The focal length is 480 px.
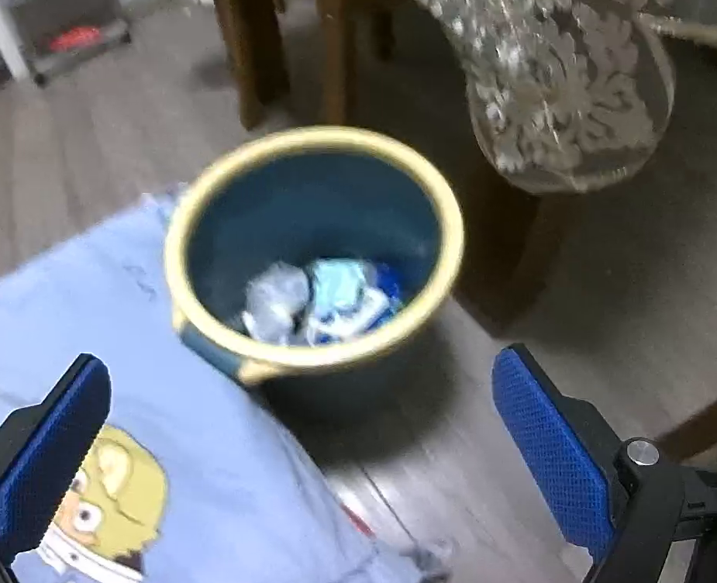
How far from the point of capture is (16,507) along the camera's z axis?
0.062 meters

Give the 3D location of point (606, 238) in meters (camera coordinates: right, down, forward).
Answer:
(0.407, -0.073, 0.702)

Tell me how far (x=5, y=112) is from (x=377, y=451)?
4.554 feet

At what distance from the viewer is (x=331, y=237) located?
22.87 inches

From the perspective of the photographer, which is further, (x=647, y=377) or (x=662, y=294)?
(x=662, y=294)

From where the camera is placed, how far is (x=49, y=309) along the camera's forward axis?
40.0cm

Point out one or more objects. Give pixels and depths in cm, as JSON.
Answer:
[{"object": "trash", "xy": [318, 296], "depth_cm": 55.8}, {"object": "bin", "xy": [318, 137], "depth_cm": 47.1}]

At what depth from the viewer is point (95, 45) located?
45.30 inches

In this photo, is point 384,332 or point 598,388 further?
point 598,388

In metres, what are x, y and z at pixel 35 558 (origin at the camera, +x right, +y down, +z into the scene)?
(-0.244, 0.228, 0.272)

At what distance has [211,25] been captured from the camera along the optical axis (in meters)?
1.208

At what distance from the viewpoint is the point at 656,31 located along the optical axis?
0.745 ft

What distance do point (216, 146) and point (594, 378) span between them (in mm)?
788

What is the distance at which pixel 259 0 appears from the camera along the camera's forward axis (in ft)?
2.411

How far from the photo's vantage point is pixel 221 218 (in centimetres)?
46.6

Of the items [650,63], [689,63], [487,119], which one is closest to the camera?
[650,63]

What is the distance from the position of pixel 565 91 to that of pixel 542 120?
37 millimetres

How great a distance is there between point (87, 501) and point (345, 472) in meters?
0.311
